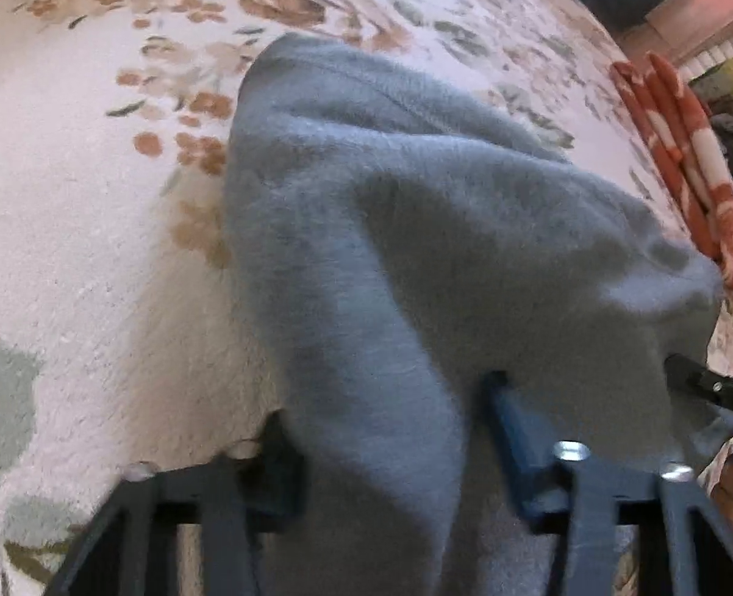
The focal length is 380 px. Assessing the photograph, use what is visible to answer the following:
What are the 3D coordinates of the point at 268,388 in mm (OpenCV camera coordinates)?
(-34, 31, 125)

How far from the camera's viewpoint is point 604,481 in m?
0.058

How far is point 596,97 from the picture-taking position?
433 mm

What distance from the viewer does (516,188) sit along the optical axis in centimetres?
11.6

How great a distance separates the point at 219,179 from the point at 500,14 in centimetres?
46.6

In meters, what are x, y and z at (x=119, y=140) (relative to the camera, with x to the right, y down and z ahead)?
(-0.111, -0.067, 0.129)

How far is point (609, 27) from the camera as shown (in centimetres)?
147.5

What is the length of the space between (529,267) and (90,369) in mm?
149

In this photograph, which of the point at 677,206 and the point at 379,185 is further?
the point at 677,206

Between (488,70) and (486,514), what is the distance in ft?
1.131

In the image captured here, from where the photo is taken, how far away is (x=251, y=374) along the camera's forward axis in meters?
0.124

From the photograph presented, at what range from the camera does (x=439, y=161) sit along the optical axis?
106 mm

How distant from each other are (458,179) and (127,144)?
139mm

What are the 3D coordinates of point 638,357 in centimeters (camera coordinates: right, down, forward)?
(11.4, 2.7, 12.7)

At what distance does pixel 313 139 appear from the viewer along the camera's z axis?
0.101 metres

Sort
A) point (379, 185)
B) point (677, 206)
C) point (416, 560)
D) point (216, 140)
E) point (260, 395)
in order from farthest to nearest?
point (677, 206)
point (216, 140)
point (260, 395)
point (379, 185)
point (416, 560)

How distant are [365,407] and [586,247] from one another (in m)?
0.104

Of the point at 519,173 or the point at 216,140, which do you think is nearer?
the point at 519,173

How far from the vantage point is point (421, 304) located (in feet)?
0.346

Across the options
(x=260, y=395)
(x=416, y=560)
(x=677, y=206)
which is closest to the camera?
(x=416, y=560)

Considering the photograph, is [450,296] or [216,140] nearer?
[450,296]

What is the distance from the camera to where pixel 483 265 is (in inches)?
4.27

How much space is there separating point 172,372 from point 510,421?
0.103m
